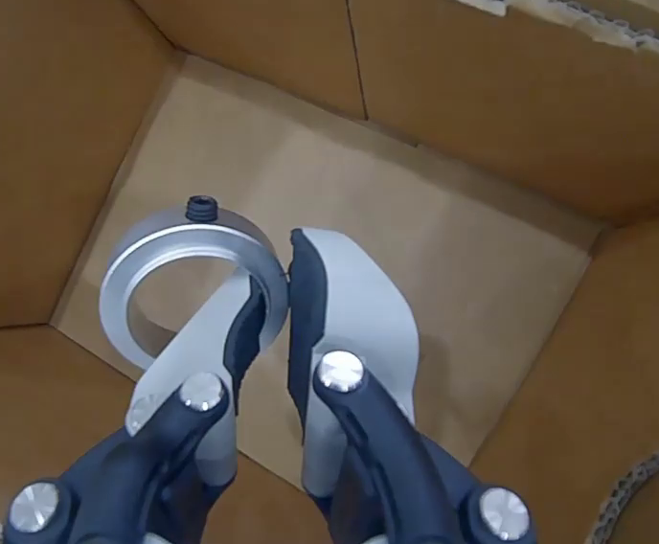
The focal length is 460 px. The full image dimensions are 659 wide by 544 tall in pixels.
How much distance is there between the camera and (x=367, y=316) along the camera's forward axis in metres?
0.09

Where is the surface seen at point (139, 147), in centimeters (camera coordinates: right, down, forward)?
(-13.4, -8.6, 30.3)

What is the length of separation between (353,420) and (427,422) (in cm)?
20.8

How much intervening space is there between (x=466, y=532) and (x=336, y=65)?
20.6 centimetres

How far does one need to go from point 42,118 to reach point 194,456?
0.754 feet

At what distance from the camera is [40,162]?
0.24 m

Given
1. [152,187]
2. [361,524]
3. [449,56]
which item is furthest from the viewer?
[152,187]

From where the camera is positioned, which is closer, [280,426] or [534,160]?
[534,160]

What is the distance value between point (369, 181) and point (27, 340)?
23.7cm

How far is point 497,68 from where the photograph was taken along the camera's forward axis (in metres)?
0.16

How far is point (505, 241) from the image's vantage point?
0.26 metres

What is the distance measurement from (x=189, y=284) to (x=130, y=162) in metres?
0.10

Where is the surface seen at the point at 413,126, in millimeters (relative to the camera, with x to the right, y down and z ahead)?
(44, -78, 252)

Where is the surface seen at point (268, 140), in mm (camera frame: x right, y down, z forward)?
(-41, -83, 288)

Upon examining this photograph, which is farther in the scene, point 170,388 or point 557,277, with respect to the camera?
point 557,277

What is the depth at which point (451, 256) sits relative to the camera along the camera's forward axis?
268 millimetres

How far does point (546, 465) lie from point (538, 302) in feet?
0.33

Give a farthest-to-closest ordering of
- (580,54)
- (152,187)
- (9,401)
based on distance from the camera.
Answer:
(152,187) → (9,401) → (580,54)

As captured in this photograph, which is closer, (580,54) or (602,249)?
(580,54)

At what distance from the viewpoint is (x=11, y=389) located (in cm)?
21.9

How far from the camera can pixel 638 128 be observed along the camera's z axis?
0.15 m

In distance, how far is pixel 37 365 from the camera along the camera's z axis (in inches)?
9.94

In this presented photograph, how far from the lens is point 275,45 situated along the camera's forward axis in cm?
22.9
